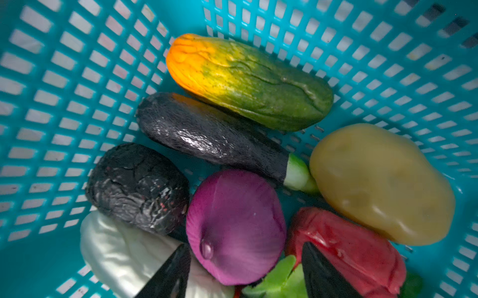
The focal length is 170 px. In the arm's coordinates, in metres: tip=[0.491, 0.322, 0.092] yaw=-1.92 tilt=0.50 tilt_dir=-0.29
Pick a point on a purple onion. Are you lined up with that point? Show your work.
Purple onion: at (236, 230)
Where the gripper would land: (241, 249)
Offset right in the image: about -0.003 m
Offset up in the image: about 0.011 m
Image right, in the arm's axes = (cos(yaw), sin(yaw)) = (cos(-1.92), sin(-1.92)) = (-0.342, -0.940)
Image up, in the arm's axes = (-sin(yaw), cos(yaw)) = (0.940, -0.342)
Move = offset right * image right + offset up * image up = -0.003 * (-0.342, -0.940) + 0.011 * (0.940, -0.342) = (0.011, -0.001) m
New position = tip + move = (0.491, 0.322) + (0.011, -0.001) = (0.502, 0.321) m
Distance to move = sqrt(0.011^2 + (-0.001)^2) = 0.011 m
Lined up (within 0.02 m)? 0.011 < 0.02, so yes
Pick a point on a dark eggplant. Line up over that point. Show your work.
Dark eggplant: at (137, 186)
Where the gripper would land: (241, 249)
Offset right in the image: about -0.070 m
Offset up in the image: about 0.032 m
Image right, in the arm's axes = (cos(yaw), sin(yaw)) = (cos(-1.92), sin(-1.92)) = (-0.342, -0.940)
Image up, in the arm's axes = (-sin(yaw), cos(yaw)) = (0.940, -0.342)
Move = offset right * image right + offset up * image up = -0.070 * (-0.342, -0.940) + 0.032 * (0.940, -0.342) = (0.054, 0.055) m
New position = tip + move = (0.491, 0.322) + (0.054, 0.055) = (0.545, 0.377) m
Distance to move = sqrt(0.054^2 + 0.055^2) = 0.077 m
Already lined up (within 0.02 m)? 0.077 >= 0.02, so no
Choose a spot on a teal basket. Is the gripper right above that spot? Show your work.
Teal basket: at (392, 52)
Where the gripper would land: (241, 249)
Offset right in the image: about 0.083 m
Offset up in the image: about 0.103 m
Image right, in the arm's axes = (cos(yaw), sin(yaw)) = (cos(-1.92), sin(-1.92)) = (-0.342, -0.940)
Image up, in the arm's axes = (-sin(yaw), cos(yaw)) = (0.940, -0.342)
Move = offset right * image right + offset up * image up = 0.083 * (-0.342, -0.940) + 0.103 * (0.940, -0.342) = (0.068, -0.113) m
New position = tip + move = (0.491, 0.322) + (0.068, -0.113) = (0.559, 0.209) m
Distance to move = sqrt(0.068^2 + (-0.113)^2) = 0.132 m
Lined up (within 0.02 m)? 0.132 >= 0.02, so no
